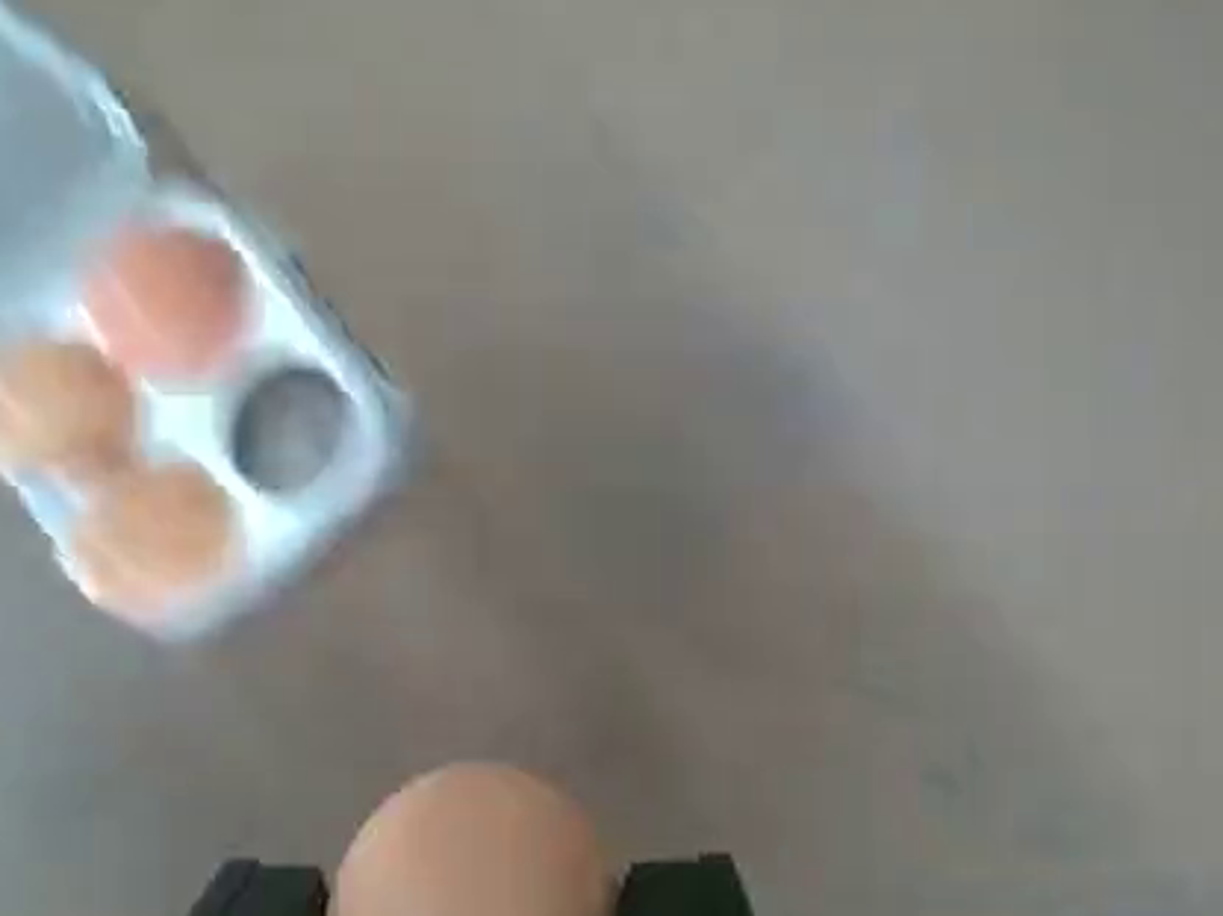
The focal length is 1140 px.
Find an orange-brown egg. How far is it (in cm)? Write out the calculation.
Position in the image: (151, 540)
Edge pixels: (83, 587), (220, 490)
Size in pixels = √((220 − 83)² + (587 − 490)²) = 168 px
Physical size ≈ 4.9 cm
Depth = focal length × physical size / size in pixels = 1140 × 4.9 / 168 = 33.2 cm
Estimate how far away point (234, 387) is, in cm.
32.4
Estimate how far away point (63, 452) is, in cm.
31.0
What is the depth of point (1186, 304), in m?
0.30
